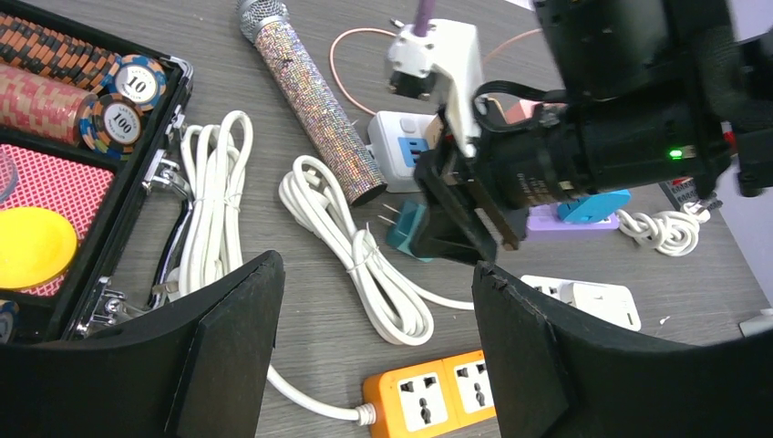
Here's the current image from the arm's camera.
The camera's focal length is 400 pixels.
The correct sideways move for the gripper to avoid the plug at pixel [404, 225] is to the left.
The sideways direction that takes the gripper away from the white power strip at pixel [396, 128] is left.
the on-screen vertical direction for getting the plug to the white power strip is up
